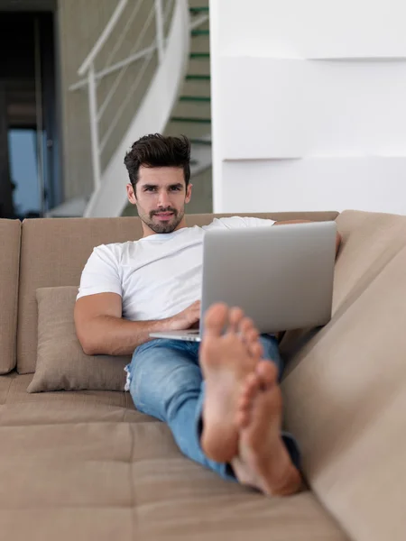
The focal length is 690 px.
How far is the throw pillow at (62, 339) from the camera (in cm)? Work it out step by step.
Opposite edges: (75, 286), (75, 390)
True span ≈ 27.5 cm
Span in the image = 390 − 286 = 104 px
Distance from the camera = focal length × true span / span in the image = 690 × 27.5 / 104 = 182.5 cm
